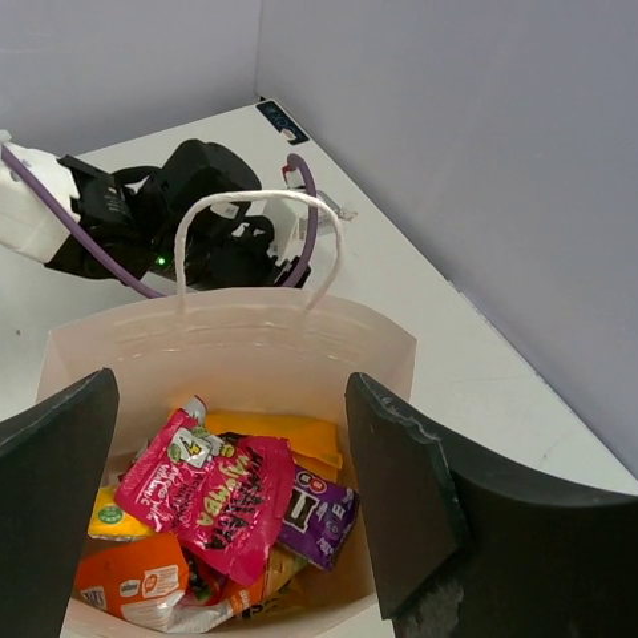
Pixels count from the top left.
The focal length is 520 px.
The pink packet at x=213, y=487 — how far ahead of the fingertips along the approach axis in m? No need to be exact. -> I'd say 0.05 meters.
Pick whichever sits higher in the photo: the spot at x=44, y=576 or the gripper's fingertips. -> The gripper's fingertips are higher in the photo.
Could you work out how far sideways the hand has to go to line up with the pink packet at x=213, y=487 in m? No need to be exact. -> Roughly 0.02 meters to the left for the pink packet at x=213, y=487.
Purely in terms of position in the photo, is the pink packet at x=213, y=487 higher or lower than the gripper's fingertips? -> In the photo, the pink packet at x=213, y=487 appears lower than the gripper's fingertips.
